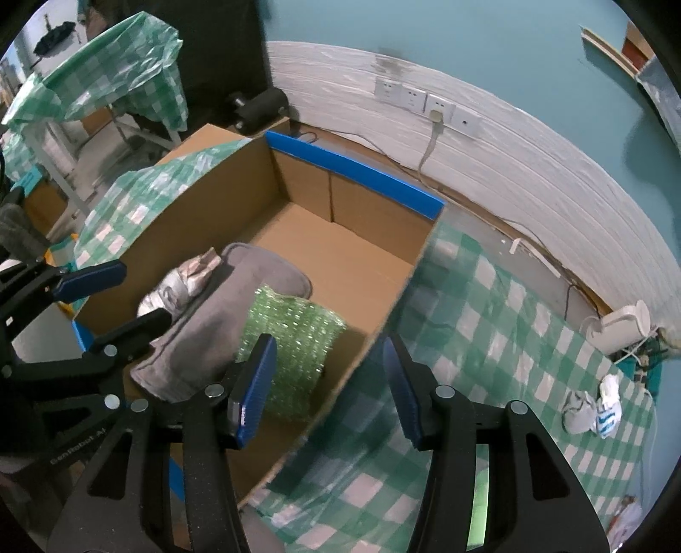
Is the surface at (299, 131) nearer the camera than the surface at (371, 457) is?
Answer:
No
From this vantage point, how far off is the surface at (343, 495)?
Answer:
18.0cm
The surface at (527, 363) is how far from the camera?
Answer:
23.7cm
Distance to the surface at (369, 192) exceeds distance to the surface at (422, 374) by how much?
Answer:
16.8cm
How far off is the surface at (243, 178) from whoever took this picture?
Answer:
29.0cm
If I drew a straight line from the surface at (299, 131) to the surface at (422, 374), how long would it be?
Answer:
115.7cm
